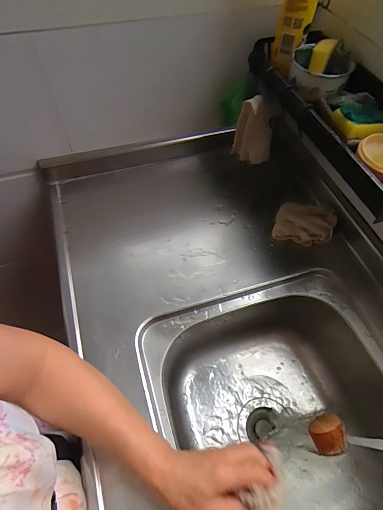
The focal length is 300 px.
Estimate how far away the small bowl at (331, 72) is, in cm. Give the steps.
Edges: (289, 70), (353, 70)
Real span ~ 10.7 cm
Span in the image = 353 - 289 = 64 px
Depth = focal length * real span / span in the image = 300 * 10.7 / 64 = 50.2 cm
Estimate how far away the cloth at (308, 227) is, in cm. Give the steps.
Edges: (274, 224), (336, 224)
Real span ~ 13.0 cm
Span in the image = 336 - 274 = 62 px
Depth = focal length * real span / span in the image = 300 * 13.0 / 62 = 62.9 cm
